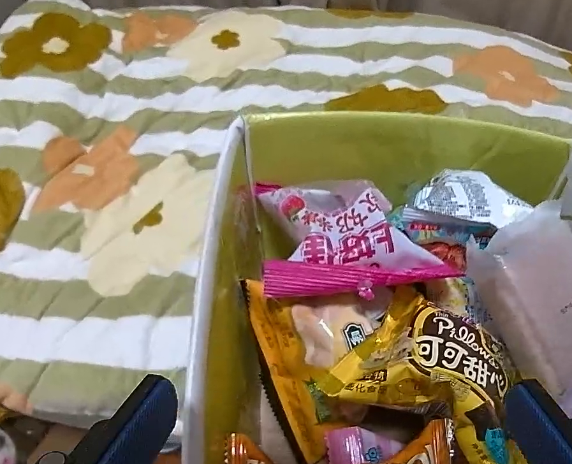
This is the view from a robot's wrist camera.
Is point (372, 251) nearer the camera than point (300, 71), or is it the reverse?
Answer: Point (372, 251).
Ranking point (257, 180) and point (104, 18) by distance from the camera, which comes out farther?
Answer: Point (104, 18).
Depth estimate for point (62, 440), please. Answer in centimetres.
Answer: Approximately 67.0 cm.
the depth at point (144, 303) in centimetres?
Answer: Approximately 48.9 cm.
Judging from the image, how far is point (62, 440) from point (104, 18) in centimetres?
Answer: Approximately 102.8 cm.
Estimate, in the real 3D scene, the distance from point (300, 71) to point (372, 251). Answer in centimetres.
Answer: Approximately 71.2 cm.
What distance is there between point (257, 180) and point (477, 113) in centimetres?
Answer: Approximately 64.0 cm.
